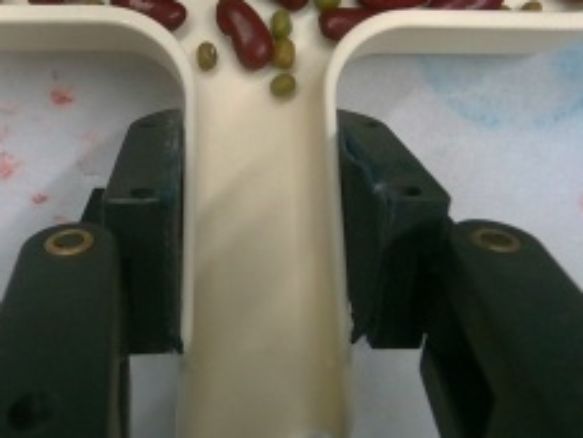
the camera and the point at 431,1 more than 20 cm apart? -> No.
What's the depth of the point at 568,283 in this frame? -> 6.5 cm.
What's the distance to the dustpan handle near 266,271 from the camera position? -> 9.9 cm.
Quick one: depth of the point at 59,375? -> 4.7 cm.
